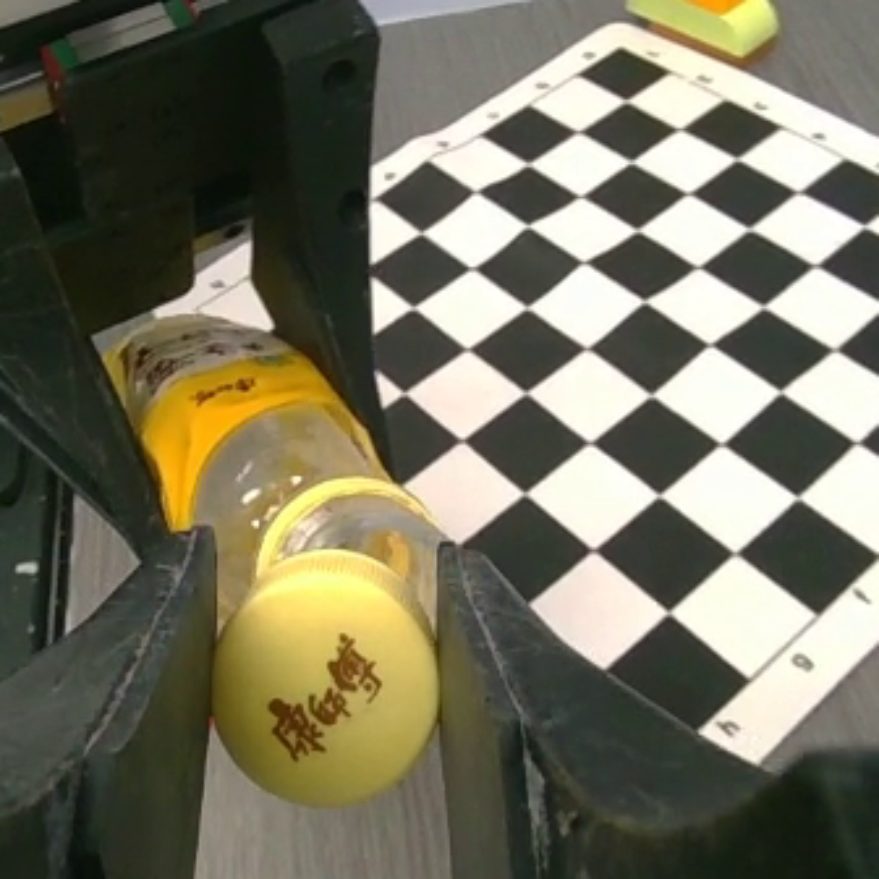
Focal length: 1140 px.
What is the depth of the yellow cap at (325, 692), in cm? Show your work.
Physical size ≈ 3.1 cm
Opposite edges: (325, 550), (325, 804)
Apparent size = 804 - 550 = 254 px
Distance from the camera = focal length · physical size / apparent size = 1140 · 3.1 / 254 = 13.9 cm
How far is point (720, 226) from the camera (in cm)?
53.4
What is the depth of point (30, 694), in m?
0.092
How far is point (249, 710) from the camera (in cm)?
13.6
